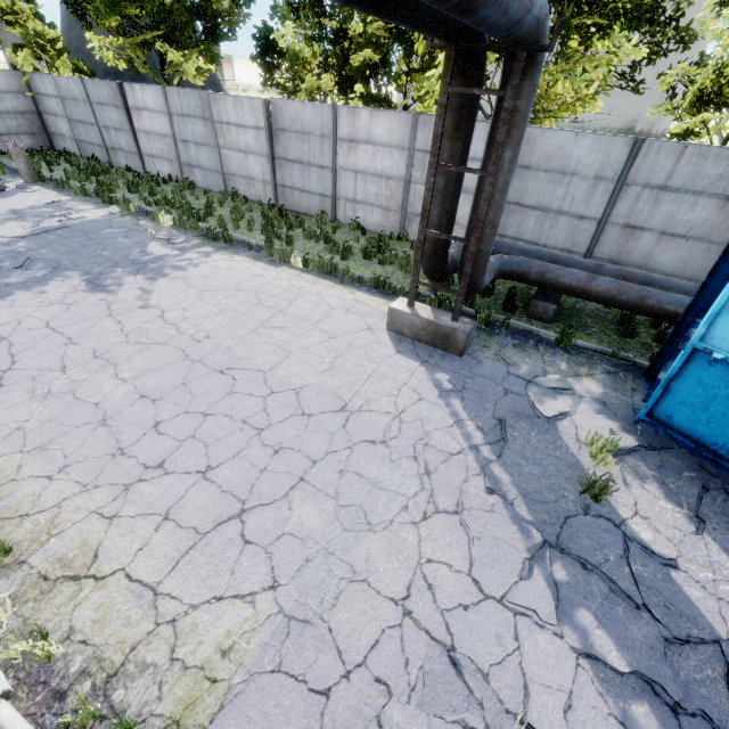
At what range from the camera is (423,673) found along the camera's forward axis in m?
3.31

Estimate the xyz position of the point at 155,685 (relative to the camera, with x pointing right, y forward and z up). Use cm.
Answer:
(-181, 316, -278)

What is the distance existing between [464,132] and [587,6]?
8.14m

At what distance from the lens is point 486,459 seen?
211 inches

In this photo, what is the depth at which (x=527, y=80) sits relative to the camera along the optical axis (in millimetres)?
5367

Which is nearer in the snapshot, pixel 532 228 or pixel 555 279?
pixel 555 279

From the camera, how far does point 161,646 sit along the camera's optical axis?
3377 mm

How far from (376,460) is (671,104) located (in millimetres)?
15685

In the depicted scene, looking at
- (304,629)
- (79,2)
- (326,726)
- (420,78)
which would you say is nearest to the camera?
(326,726)

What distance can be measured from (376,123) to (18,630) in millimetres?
13417

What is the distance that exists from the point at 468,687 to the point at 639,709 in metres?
1.52

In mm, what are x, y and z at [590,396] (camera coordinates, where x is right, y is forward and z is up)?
(4146, 6684, -595)

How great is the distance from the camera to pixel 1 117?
1947 cm

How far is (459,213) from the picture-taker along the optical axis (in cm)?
1152

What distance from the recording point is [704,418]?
15.7 ft

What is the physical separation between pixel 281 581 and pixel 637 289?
8.49 m

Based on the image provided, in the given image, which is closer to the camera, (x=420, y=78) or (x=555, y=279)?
(x=555, y=279)

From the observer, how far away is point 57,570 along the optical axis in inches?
151

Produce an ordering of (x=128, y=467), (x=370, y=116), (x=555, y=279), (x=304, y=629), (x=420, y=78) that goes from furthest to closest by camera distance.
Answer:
(x=420, y=78), (x=370, y=116), (x=555, y=279), (x=128, y=467), (x=304, y=629)

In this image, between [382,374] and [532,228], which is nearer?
[382,374]

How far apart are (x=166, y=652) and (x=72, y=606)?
1.11 meters

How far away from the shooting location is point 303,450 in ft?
17.3

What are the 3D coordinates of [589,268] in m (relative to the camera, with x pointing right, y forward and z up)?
(5.32, 8.62, 2.28)
